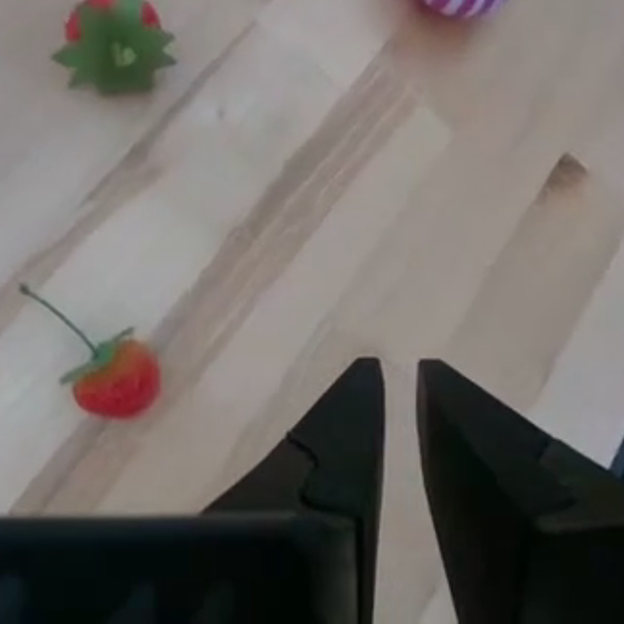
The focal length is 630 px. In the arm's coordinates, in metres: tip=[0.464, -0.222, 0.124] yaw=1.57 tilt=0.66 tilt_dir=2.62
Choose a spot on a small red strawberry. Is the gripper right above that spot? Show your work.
Small red strawberry: at (114, 382)
Where the gripper would land: (255, 404)
Gap right in the image ≈ -0.048 m
Gap up in the image ≈ 0.007 m
Image right, in the arm's axes = (cos(yaw), sin(yaw)) = (cos(1.57), sin(1.57)) = (0.001, 1.000)
Image up, in the arm's axes = (-sin(yaw), cos(yaw)) = (-1.000, 0.001)
Move = gap right × image right + gap up × image up = -0.048 × (0.001, 1.000) + 0.007 × (-1.000, 0.001) = (-0.007, -0.048) m
Goal = tip + move = (0.464, -0.222) + (-0.007, -0.048) = (0.457, -0.270) m
Length of the move = √((-0.007)² + (-0.048)²) = 0.049 m
Lined up (within 0.02 m)? 0.049 ≥ 0.02, so no
